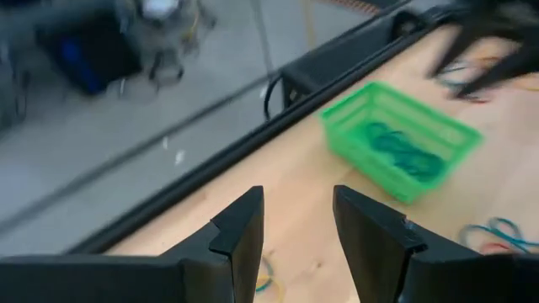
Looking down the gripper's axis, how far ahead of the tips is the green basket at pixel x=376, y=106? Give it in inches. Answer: Around 11.6 inches.
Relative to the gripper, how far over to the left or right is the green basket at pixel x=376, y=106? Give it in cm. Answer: 14.0 centimeters to the right.
